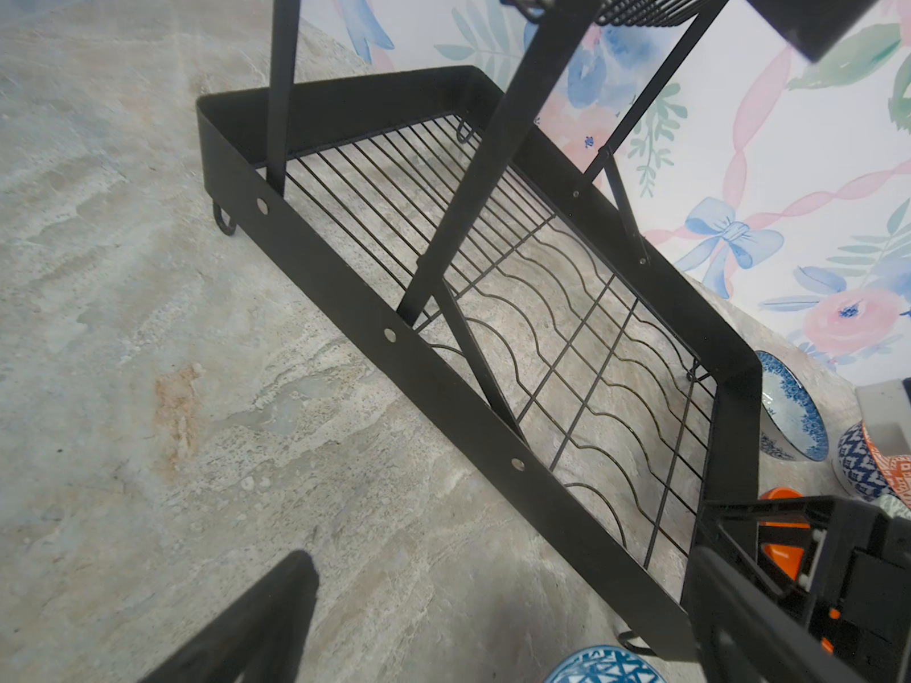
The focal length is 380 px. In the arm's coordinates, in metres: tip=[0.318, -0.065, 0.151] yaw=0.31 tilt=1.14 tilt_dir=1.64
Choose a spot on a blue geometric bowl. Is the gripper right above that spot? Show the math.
Blue geometric bowl: pixel (610, 658)
Spot straight below the gripper: (367, 609)
Offset right in the picture ~ 0.107 m
Offset up in the picture ~ -0.020 m
Picture right, in the arm's axes = (cos(yaw), sin(yaw)) = (cos(0.31), sin(0.31)) = (0.952, 0.305)
Picture up, in the arm's axes = (-sin(yaw), cos(yaw)) = (-0.305, 0.952)
Move = offset right * picture right + offset up * picture up = 0.107 * (0.952, 0.305) + (-0.020) * (-0.305, 0.952) = (0.108, 0.014) m
Goal = tip + move = (0.318, -0.065) + (0.108, 0.014) = (0.426, -0.051) m
Length of the move = sqrt(0.108**2 + 0.014**2) = 0.109 m
Lined up (within 0.02 m)? 0.109 >= 0.02, so no
